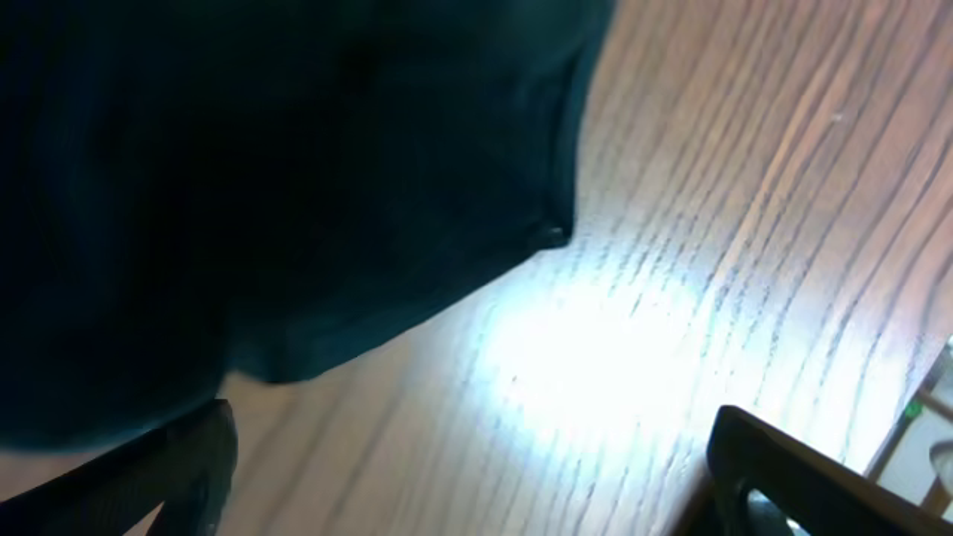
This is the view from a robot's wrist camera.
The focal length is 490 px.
- Quick one: gripper-relative move to the black fabric seen at (289, 161), all three components?
- Left 0.047 metres / up 0.044 metres / forward 0.051 metres.
